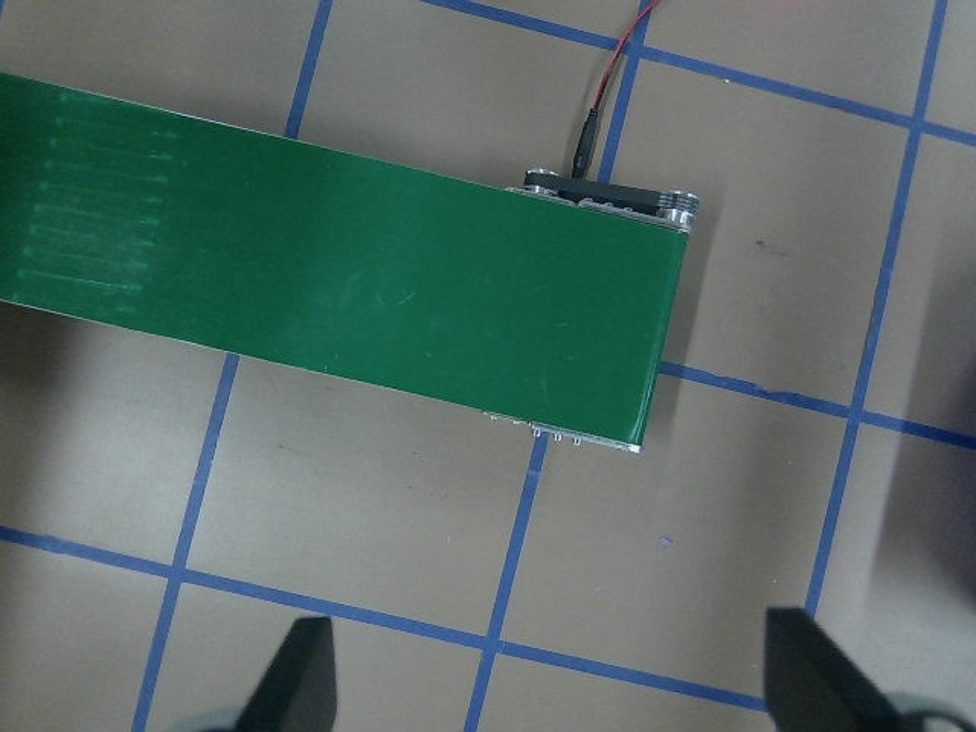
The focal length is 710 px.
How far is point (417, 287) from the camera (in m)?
0.469
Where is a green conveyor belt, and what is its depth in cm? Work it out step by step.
Location: (150, 220)
Edges: (296, 365), (345, 154)
Apparent size = sqrt((345 - 296)^2 + (365 - 154)^2) = 217 px
Actual size ≈ 14.4 cm
Depth = focal length * actual size / apparent size = 710 * 14.4 / 217 = 47.1 cm
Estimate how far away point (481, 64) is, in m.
0.548
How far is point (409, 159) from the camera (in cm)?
54.5
